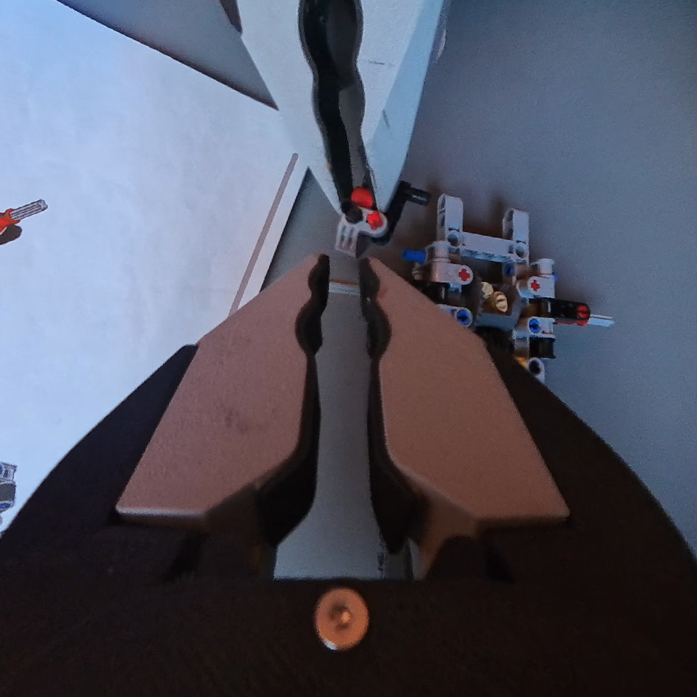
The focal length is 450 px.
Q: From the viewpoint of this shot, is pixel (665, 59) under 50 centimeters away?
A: yes
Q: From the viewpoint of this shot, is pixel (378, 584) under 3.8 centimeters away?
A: no
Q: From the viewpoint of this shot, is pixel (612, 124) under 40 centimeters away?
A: yes
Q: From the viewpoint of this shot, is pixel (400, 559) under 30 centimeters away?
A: yes
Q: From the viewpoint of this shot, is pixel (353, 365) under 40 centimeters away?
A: yes
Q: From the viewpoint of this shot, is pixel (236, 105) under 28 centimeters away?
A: yes
